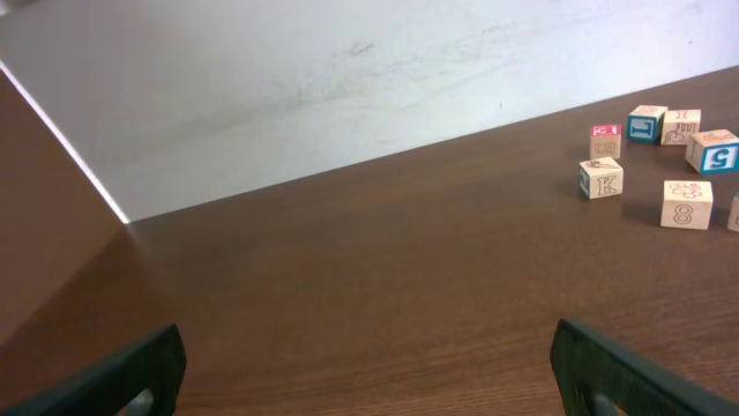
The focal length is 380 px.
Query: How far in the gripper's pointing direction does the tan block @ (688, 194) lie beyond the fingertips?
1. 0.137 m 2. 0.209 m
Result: 2
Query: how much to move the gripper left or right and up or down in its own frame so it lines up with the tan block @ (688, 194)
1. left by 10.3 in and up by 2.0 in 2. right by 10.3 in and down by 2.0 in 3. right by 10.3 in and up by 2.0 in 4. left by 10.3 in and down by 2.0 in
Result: 2
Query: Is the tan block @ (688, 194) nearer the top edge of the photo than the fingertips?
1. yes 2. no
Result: 1
